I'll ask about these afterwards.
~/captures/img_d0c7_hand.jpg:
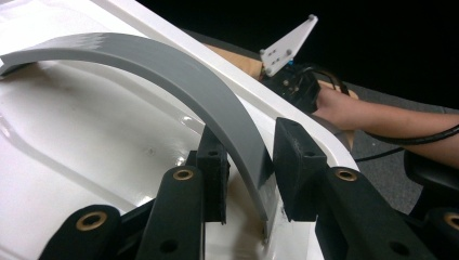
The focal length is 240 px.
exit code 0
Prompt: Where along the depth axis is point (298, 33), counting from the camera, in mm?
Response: 310 millimetres

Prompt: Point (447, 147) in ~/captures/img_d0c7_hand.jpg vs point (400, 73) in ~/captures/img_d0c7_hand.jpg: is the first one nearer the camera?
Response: Yes

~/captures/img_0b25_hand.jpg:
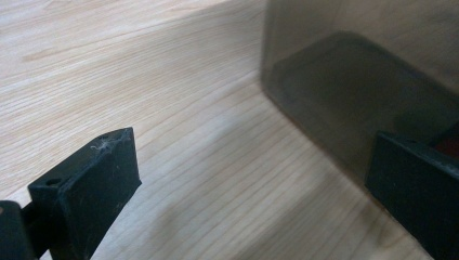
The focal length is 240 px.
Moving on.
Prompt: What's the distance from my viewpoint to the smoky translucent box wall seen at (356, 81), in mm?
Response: 177 millimetres

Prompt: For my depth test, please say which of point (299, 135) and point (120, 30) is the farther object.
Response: Point (120, 30)

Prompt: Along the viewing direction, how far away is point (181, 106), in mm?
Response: 151 millimetres

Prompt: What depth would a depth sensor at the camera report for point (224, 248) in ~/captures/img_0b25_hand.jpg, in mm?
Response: 109 millimetres

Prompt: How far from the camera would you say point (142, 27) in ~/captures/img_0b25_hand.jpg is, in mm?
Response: 192 millimetres

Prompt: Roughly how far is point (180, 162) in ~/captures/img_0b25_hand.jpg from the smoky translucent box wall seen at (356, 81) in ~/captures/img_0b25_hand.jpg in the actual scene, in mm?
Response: 143 millimetres

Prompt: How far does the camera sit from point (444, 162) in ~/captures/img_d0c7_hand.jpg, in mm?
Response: 368 millimetres

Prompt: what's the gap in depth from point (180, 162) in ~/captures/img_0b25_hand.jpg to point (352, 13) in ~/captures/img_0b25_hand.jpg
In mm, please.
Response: 98 millimetres

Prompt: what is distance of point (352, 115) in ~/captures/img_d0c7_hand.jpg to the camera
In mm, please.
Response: 348 millimetres

